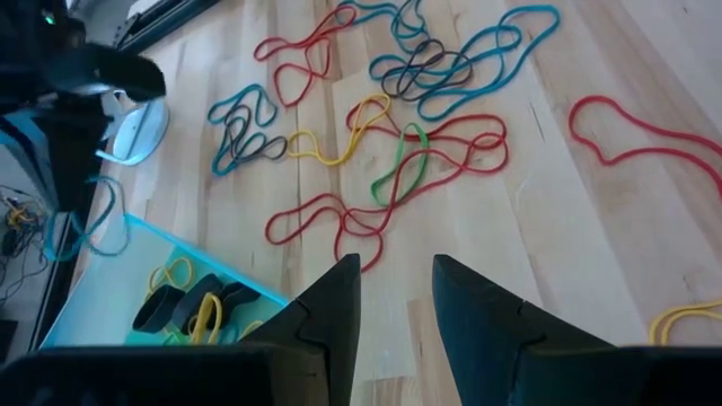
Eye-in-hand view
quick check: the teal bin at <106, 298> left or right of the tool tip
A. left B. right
A

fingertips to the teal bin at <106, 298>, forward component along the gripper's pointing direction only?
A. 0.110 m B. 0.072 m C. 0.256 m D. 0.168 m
C

